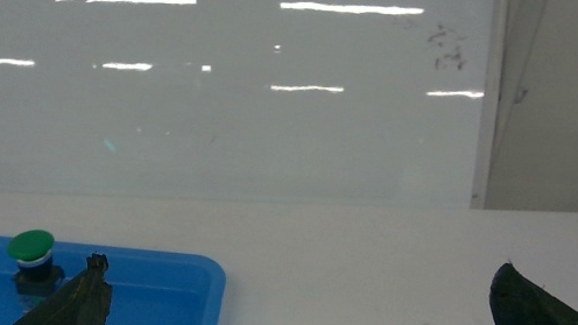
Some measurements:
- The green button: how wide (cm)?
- 3.7 centimeters
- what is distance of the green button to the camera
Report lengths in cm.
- 40.5 centimeters
